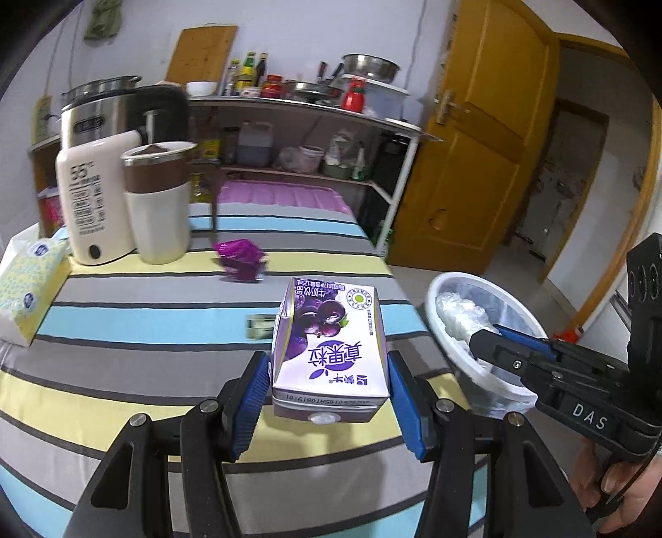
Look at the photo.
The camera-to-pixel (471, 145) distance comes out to 95.2cm.
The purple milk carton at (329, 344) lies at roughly 11.4cm from the camera.
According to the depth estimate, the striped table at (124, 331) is 18.0cm from the camera.
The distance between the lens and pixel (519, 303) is 36.2cm.
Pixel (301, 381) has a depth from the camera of 9.8cm.
